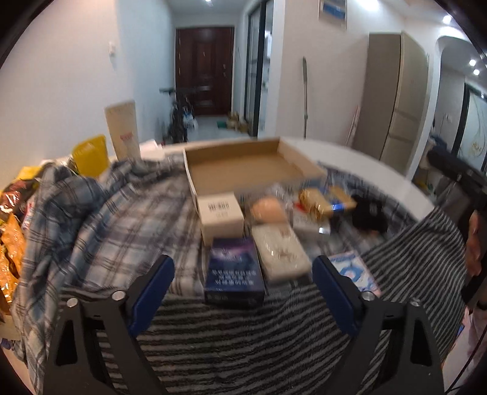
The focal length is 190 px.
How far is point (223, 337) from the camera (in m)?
0.124
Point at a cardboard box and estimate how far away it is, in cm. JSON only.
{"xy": [220, 213], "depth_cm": 22.7}
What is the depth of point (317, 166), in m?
0.342
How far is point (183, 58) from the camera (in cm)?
286.0
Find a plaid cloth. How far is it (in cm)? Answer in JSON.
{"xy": [95, 235], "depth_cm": 22.1}
